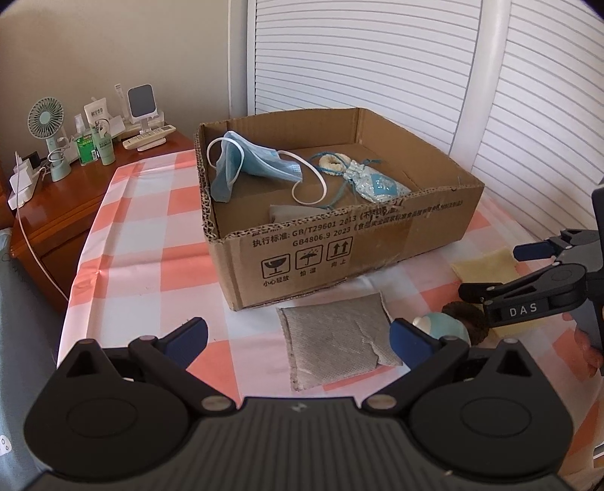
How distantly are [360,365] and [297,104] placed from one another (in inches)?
30.95

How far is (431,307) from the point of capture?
0.735 feet

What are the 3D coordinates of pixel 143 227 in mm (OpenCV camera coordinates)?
(-175, -29, 282)

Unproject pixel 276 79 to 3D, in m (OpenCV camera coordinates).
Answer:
(-0.070, -0.551, 0.771)

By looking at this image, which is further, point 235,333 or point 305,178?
point 305,178

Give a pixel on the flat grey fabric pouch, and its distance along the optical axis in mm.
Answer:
(335, 343), 181 mm

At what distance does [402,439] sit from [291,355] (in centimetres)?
14.5

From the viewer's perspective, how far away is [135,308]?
0.209 metres

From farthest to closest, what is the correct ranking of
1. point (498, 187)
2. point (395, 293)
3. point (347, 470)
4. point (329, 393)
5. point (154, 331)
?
1. point (498, 187)
2. point (395, 293)
3. point (154, 331)
4. point (329, 393)
5. point (347, 470)

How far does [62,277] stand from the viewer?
438 millimetres

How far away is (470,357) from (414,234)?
16.9cm

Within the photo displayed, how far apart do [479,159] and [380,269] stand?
13.68 inches

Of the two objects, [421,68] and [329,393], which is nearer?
[329,393]

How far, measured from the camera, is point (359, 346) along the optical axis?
0.180 metres

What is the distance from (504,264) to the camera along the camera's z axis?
0.259 metres

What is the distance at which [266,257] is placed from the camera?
0.182 meters

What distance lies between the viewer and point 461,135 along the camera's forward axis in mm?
413

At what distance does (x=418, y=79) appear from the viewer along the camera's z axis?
45.4 centimetres
